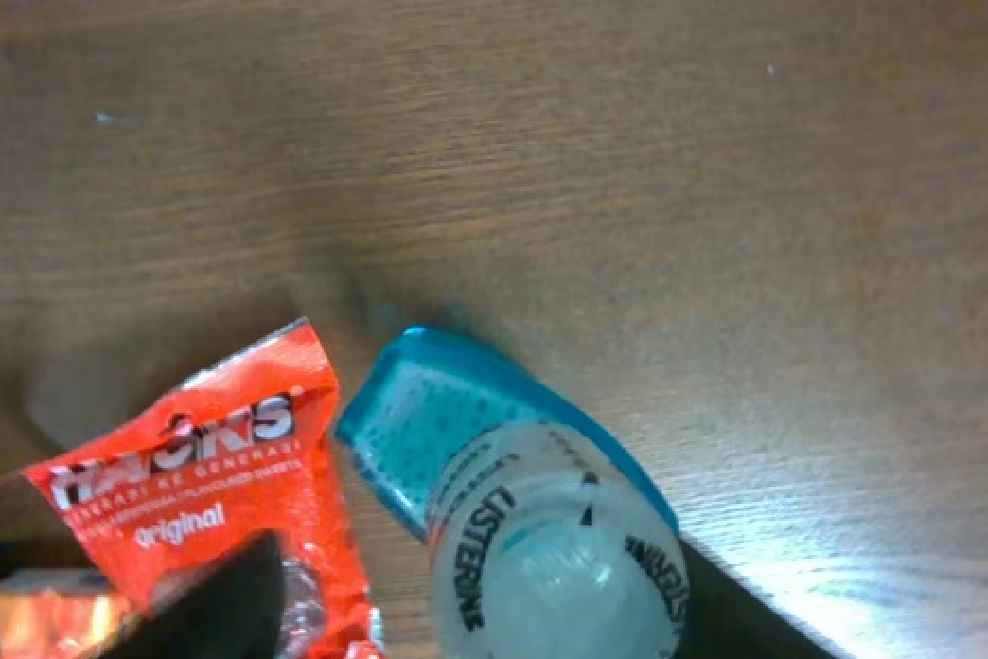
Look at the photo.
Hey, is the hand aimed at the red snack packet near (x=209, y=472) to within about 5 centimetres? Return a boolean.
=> False
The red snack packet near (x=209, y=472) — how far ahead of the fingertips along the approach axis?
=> About 3.9 inches
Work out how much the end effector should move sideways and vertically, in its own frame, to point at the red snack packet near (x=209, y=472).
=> Left 3.5 inches, down 2.3 inches
